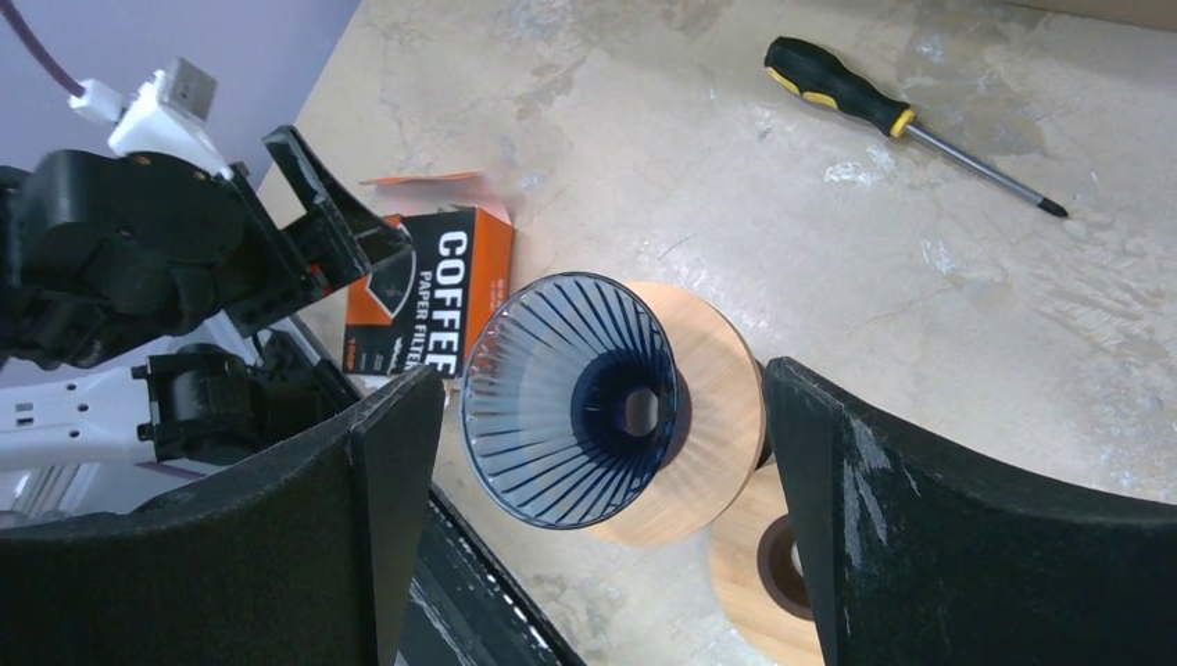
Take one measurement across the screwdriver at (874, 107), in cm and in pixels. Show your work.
True span: about 19.8 cm
Endpoints: (770, 49), (1068, 215)
Span in pixels = sqrt((1068 - 770)^2 + (215 - 49)^2) = 341 px
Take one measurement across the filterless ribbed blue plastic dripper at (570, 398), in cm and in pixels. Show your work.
True span: about 9.3 cm
Endpoints: (570, 274), (570, 527)
Span in pixels = 527 - 274 = 253 px
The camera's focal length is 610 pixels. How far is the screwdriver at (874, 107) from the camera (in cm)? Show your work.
Distance = focal length * true span / span in pixels = 610 * 19.8 / 341 = 35.4 cm
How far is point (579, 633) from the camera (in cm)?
42.8
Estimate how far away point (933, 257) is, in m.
0.355
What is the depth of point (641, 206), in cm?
44.8
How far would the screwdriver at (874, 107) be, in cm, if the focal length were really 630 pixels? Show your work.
Distance = focal length * true span / span in pixels = 630 * 19.8 / 341 = 36.6 cm
